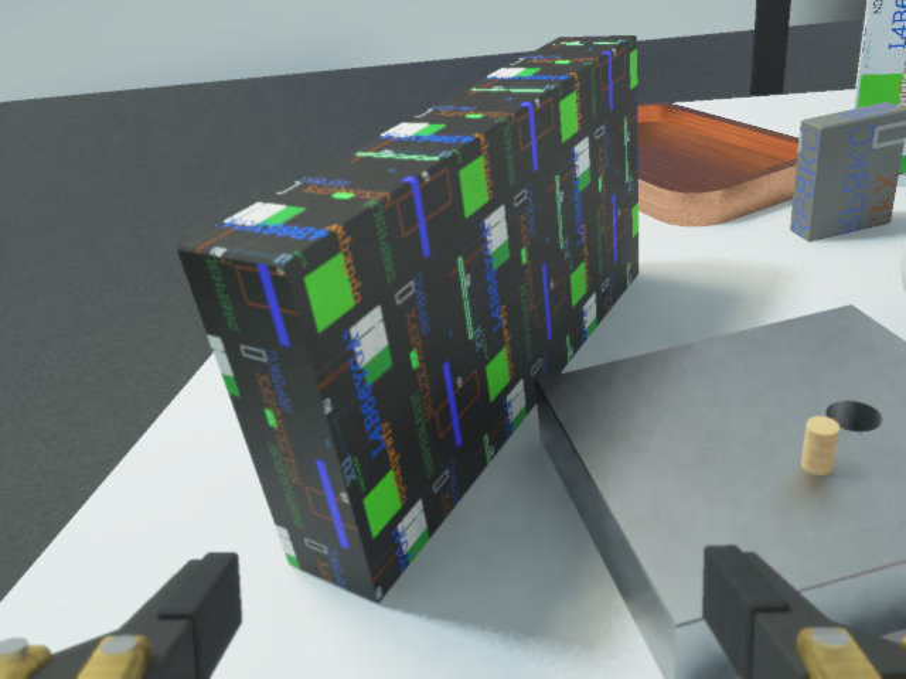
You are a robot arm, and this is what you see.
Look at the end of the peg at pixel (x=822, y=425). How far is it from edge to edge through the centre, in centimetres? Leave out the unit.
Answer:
0.7
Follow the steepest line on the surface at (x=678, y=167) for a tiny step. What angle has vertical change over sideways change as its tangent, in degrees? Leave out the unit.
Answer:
0
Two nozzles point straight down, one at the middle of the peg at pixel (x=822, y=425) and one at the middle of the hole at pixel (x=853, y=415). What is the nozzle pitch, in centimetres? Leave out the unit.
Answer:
2.4
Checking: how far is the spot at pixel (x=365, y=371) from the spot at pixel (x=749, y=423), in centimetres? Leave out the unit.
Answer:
10.7
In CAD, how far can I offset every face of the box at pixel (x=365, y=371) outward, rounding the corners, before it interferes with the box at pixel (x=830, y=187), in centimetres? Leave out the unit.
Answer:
7.8
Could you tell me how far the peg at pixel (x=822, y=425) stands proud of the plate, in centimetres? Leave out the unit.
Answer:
1.3
